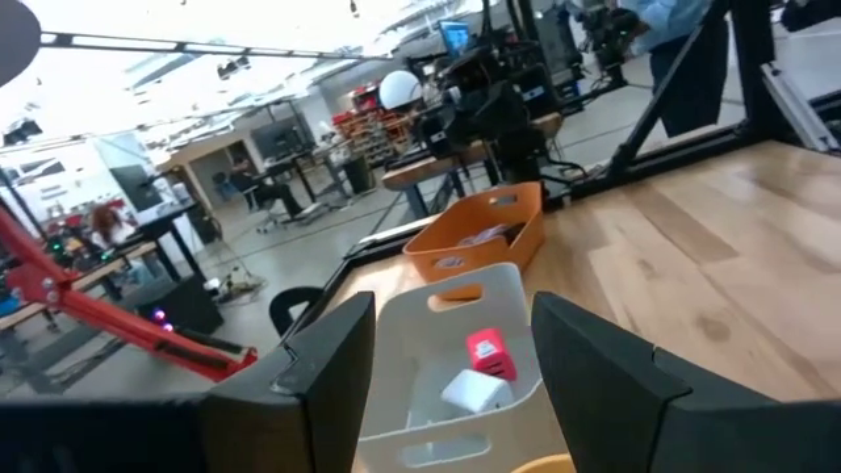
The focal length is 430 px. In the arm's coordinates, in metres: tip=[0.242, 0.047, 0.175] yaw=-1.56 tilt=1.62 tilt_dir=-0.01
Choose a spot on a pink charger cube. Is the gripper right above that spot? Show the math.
Pink charger cube: at (492, 361)
Spot straight below the gripper: below the picture
Offset right in the picture ≈ -0.014 m
Offset up in the picture ≈ 0.222 m
Picture right, in the arm's axes = (cos(yaw), sin(yaw)) = (cos(-1.56), sin(-1.56)) = (0.011, -1.000)
Picture up, in the arm's axes = (-sin(yaw), cos(yaw)) = (1.000, 0.011)
Move = offset right · picture right + offset up · picture up = -0.014 · (0.011, -1.000) + 0.222 · (1.000, 0.011) = (0.222, 0.016) m
Goal = tip + move = (0.242, 0.047) + (0.222, 0.016) = (0.464, 0.063) m
Length of the move = √(0.222² + 0.016²) = 0.223 m
Lined up (within 0.02 m)? 0.223 ≥ 0.02, so no
